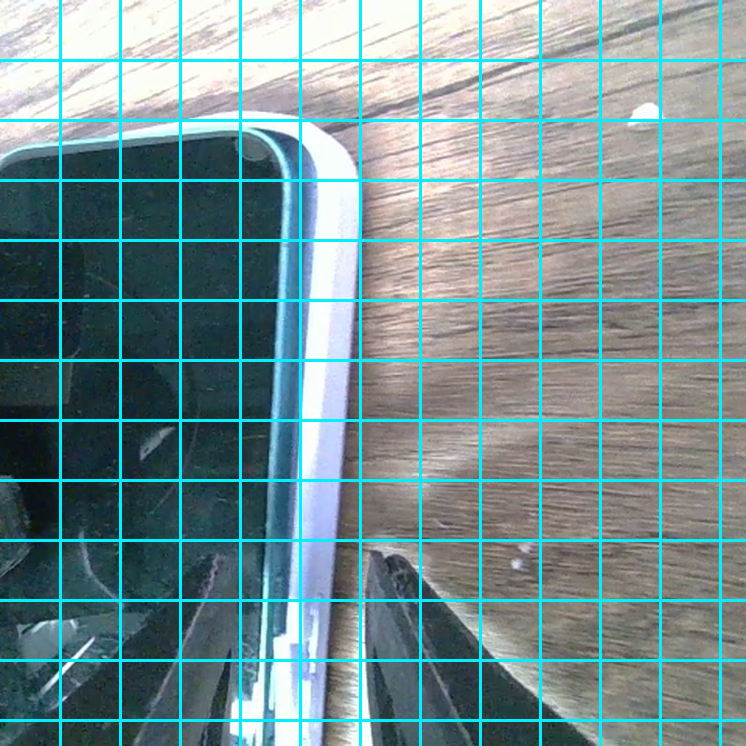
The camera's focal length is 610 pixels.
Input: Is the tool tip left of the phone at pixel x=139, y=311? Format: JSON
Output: {"estimate": false}
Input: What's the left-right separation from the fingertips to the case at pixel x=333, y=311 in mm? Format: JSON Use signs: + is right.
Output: {"right_mm": 5}
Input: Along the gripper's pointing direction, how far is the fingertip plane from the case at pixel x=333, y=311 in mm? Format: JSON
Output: {"estimate_mm": 25}
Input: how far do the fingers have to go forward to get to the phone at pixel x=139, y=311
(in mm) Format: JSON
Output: {"estimate_mm": 38}
